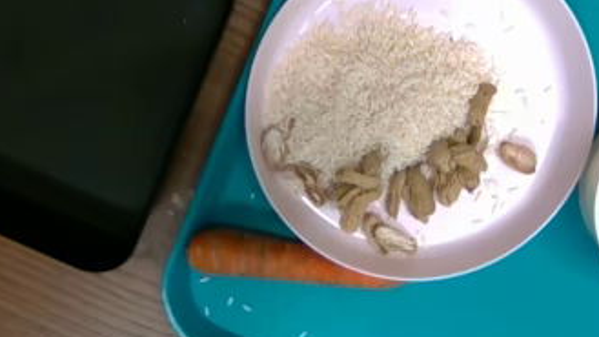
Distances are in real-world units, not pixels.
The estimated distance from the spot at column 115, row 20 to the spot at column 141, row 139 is 69 mm.
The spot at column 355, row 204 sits 336 mm from the camera.
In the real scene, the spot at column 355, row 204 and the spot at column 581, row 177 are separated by 128 mm, point to point.
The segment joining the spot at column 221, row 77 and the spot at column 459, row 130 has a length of 137 mm.
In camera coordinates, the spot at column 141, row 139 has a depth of 345 mm.
